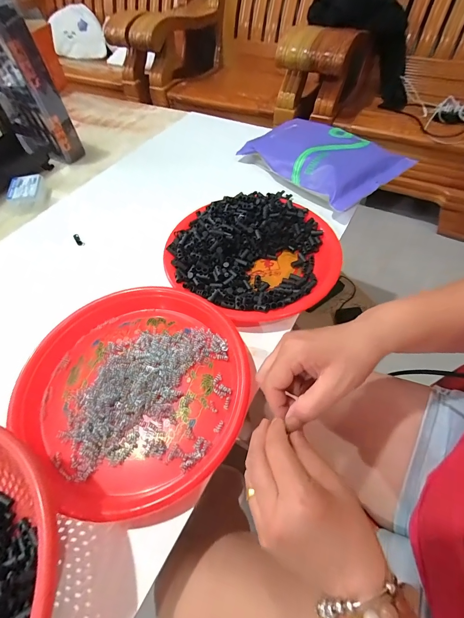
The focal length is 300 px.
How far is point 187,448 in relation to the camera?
0.31 m

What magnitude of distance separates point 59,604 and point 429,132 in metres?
1.47

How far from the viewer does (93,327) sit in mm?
397

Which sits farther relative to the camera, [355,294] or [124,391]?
[355,294]

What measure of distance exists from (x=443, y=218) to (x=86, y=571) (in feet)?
5.05

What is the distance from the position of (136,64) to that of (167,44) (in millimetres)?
186

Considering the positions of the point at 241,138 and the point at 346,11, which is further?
the point at 346,11

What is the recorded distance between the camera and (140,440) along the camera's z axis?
313mm

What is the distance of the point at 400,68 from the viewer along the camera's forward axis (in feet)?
4.56

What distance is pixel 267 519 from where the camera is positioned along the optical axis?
8.11 inches

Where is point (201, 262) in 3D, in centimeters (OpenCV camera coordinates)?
(-4.4, -6.7, 42.7)

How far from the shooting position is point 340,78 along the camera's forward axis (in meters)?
1.06

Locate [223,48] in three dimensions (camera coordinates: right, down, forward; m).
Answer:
(-0.041, -1.306, 1.499)

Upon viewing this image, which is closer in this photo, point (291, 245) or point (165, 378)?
point (165, 378)

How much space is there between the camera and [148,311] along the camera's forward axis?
411mm

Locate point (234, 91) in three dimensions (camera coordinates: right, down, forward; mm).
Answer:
(13, -1130, 1548)

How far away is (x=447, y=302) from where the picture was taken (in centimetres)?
28.3

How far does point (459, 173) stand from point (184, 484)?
132.6cm

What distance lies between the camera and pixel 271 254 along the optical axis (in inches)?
18.16

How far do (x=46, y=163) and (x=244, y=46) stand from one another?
134.5cm

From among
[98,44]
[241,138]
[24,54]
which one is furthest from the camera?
[98,44]

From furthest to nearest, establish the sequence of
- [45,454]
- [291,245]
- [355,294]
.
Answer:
[355,294] → [291,245] → [45,454]

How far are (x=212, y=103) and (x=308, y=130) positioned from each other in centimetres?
82.3
